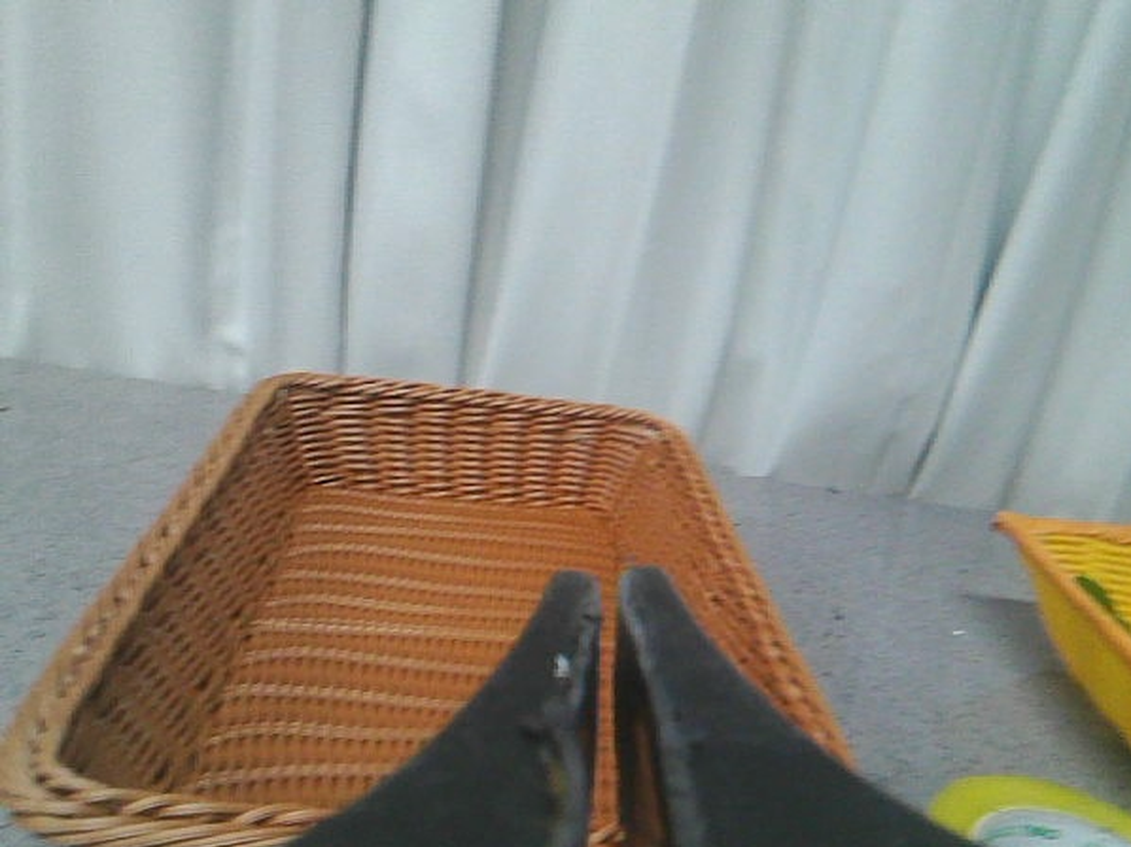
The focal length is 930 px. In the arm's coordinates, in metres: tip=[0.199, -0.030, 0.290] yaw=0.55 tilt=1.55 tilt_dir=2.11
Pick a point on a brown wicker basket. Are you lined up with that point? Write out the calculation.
Brown wicker basket: pixel (367, 534)
Going straight down, the gripper lands: below the picture
Error right in the picture ≈ -0.078 m
Error up in the picture ≈ 0.327 m
Picture right, in the arm's axes = (cos(yaw), sin(yaw)) = (cos(0.55), sin(0.55)) = (0.853, 0.523)
Picture up, in the arm's axes = (-sin(yaw), cos(yaw)) = (-0.523, 0.853)
Move = error right · picture right + error up · picture up = -0.078 · (0.853, 0.523) + 0.327 · (-0.523, 0.853) = (-0.238, 0.238) m
New position = tip + move = (0.199, -0.030) + (-0.238, 0.238) = (-0.039, 0.208) m
Distance to move = √((-0.238)² + 0.238²) = 0.337 m
Lined up (within 0.02 m)? 0.337 ≥ 0.02, so no
